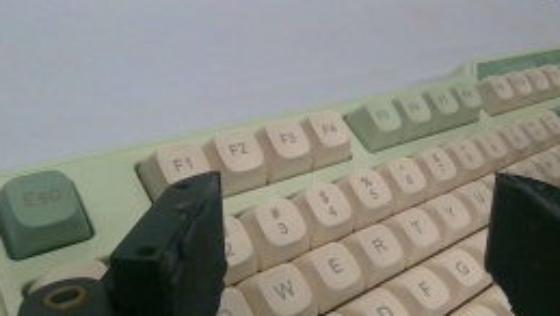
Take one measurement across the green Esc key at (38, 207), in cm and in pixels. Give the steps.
True size ≈ 1.9 cm
Endpoints: (29, 176), (51, 248)
Size in the image = sqrt((51 - 29)^2 + (248 - 176)^2) = 75 px
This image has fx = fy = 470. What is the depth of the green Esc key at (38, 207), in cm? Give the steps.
Depth = focal length * true size / size in the image = 470 * 1.9 / 75 = 11.9 cm
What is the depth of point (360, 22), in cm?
31.5
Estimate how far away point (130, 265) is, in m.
0.070
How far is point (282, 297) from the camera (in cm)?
12.6
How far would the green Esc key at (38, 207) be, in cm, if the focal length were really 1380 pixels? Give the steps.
Depth = focal length * true size / size in the image = 1380 * 1.9 / 75 = 35.0 cm
